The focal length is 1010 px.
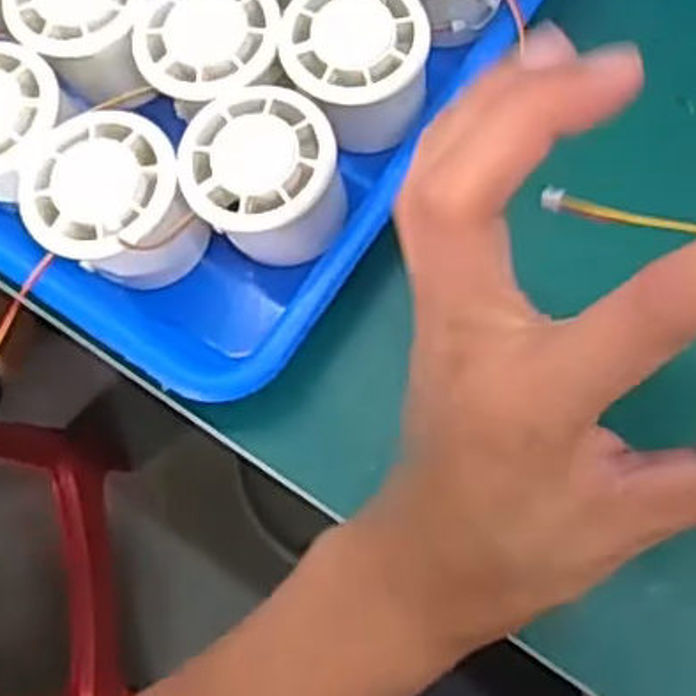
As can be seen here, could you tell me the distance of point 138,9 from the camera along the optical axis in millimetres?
392

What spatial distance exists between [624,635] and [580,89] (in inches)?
8.88

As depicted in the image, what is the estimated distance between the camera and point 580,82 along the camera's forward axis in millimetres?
220

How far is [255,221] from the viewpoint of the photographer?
1.219 ft

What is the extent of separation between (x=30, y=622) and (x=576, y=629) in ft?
3.18

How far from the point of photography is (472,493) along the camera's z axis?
257 mm

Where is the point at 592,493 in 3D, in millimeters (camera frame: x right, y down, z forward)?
(62, 36, 258)

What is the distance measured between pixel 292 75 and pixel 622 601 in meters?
0.23

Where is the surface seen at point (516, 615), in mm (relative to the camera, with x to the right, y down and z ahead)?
(47, 71, 284)

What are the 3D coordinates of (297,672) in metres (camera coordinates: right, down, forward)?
(-0.012, 0.091, 0.312)

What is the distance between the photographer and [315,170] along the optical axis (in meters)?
0.37

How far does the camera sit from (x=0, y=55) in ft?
1.32

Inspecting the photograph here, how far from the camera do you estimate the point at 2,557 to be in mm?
1229

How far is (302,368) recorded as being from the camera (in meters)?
0.41

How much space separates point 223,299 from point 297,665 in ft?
0.53

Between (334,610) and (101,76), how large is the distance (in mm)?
234

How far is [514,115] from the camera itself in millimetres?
222

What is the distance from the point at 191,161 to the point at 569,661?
22.5cm
